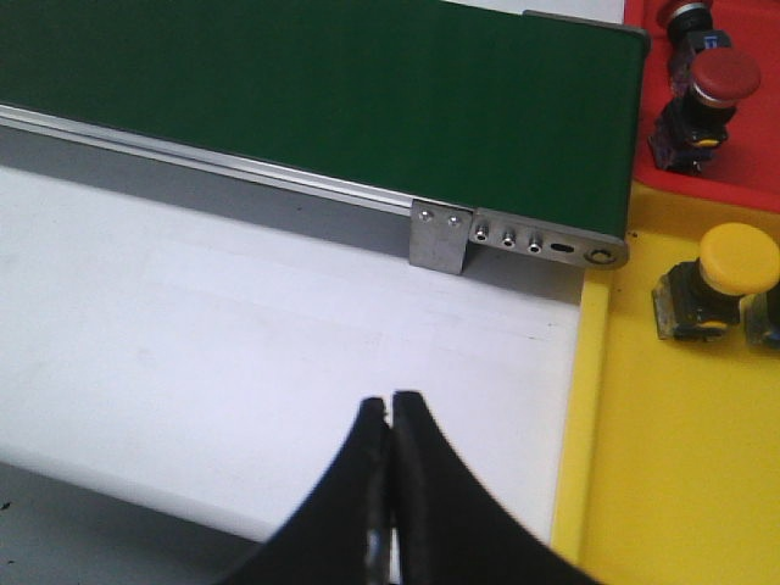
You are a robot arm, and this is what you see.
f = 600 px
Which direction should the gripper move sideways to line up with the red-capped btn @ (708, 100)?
right
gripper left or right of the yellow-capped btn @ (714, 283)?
left
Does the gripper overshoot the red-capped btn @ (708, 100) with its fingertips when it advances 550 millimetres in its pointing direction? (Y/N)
Y
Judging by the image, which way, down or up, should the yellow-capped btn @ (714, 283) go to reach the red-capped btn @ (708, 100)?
up
